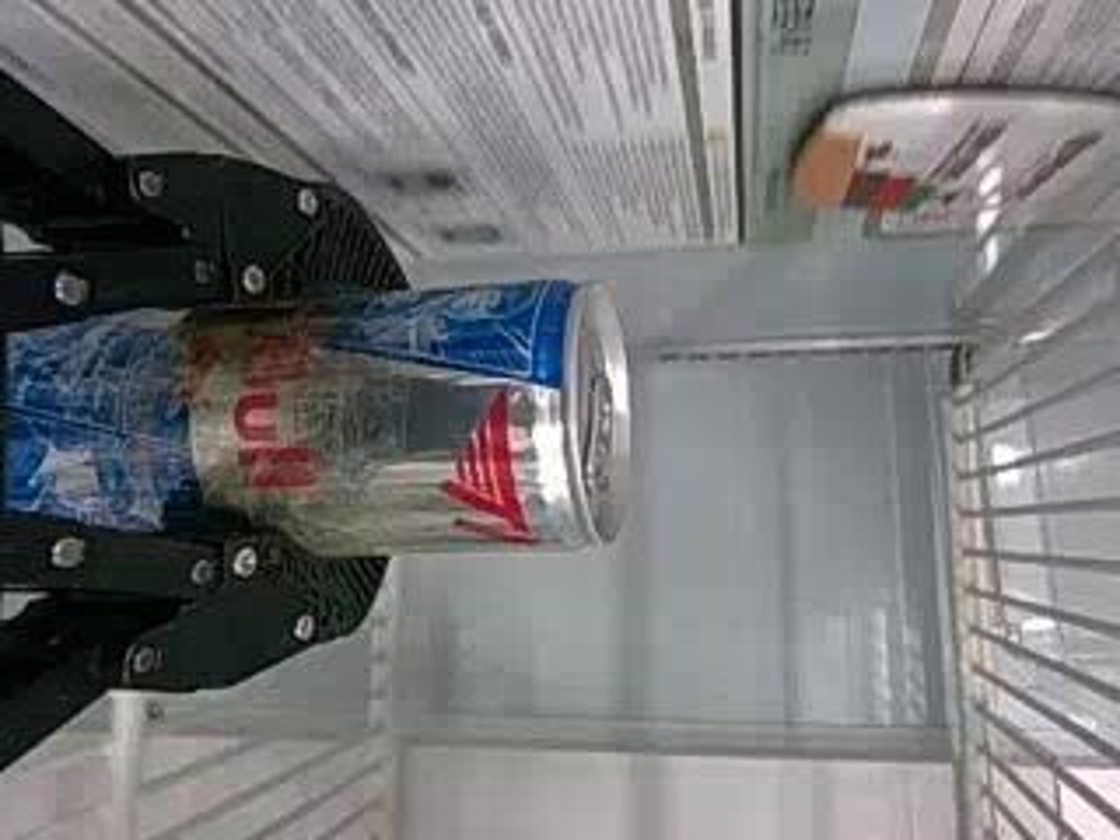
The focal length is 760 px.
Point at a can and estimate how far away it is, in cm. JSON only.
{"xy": [400, 421], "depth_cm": 13.3}
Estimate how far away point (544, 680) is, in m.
0.383
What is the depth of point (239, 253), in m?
0.133
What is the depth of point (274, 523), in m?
0.139
